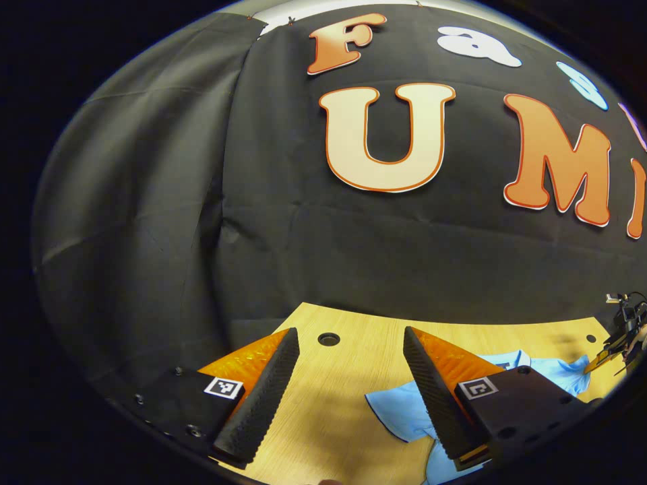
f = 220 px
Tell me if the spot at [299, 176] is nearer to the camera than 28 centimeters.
no
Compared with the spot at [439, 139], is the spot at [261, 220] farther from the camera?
yes
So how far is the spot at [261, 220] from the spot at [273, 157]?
21.2 centimeters
